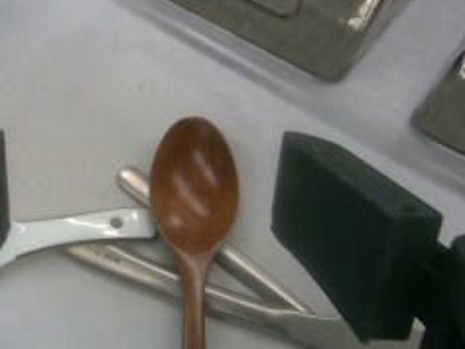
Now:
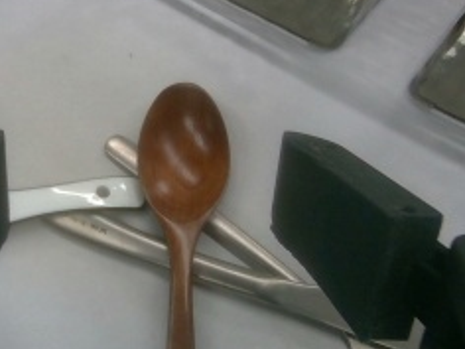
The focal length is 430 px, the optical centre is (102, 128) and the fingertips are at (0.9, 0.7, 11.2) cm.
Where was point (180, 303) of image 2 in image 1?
[192, 332]
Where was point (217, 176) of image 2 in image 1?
[227, 208]
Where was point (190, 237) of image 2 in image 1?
[201, 267]
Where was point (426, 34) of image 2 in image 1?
[426, 68]
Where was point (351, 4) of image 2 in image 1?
[353, 41]
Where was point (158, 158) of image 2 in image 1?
[169, 190]
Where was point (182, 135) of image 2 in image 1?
[192, 167]
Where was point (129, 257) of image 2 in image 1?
[142, 287]
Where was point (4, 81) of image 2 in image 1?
[17, 112]
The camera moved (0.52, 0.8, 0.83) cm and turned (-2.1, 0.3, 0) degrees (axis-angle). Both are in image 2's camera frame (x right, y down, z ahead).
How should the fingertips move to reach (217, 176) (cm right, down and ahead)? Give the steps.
Match in image 1: (227, 208)
Lens distortion: small
With the camera's turn undone = (227, 208) rotated by (2.1, -0.3, 0) degrees = (224, 192)
Parallax in y = 192 - 176 = 16 px
Pixels from centre = 192 - 128 = 64 px
Depth = (focal length · move down - pixels from centre · move ahead) / parallax = (430 · 0.8 - 64 · 0.83) / 16 = (344 - 53.12) / 16 = 290.88 / 16 = 18.2 cm
Right of the camera = (x - centre x) · depth / focal length = (217 - 102) · 18.2 / 430 = 4.9 cm
Down from the camera = (y - centre y) · depth / focal length = (176 - 128) · 18.2 / 430 = 2.0 cm
Offset = (right, down, depth) - fingertips = (4.9, 2.0, 18.2) - (0.9, 0.7, 11.2) = (4.0, 1.3, 7.0) cm
If I closed now, would that point be between the fingertips? no
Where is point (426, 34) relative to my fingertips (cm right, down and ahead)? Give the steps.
Match in image 1: (426, 68)
Lens distortion: small
With the camera's turn undone = (426, 68) rotated by (2.1, -0.3, 0) degrees = (424, 52)
Parallax in y = 52 - 34 = 18 px
Pixels from centre = 52 - 128 = -76 px
Depth = (focal length · move down - pixels from centre · move ahead) / parallax = (430 · 0.8 - (-76) · 0.83) / 18 = (344 - (-63.08)) / 18 = 407.08 / 18 = 22.6 cm
Right of the camera ≈ 17.3 cm
Down from the camera ≈ -5.0 cm
Offset = (right, down, depth) - fingertips = (17.3, -5.0, 22.6) - (0.9, 0.7, 11.2) = (16.4, -5.7, 11.4) cm
If I closed now, would that point be between the fingertips? no
